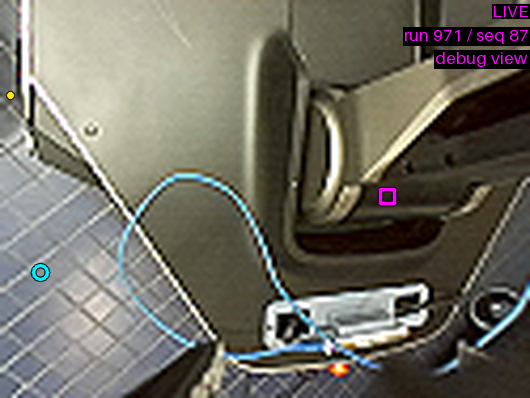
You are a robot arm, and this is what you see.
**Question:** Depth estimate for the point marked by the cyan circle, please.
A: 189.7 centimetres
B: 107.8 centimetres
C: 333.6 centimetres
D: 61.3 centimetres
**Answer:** D

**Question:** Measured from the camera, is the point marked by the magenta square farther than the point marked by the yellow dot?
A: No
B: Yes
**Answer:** A

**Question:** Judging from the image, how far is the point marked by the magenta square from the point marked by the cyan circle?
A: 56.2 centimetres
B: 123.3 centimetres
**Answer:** A

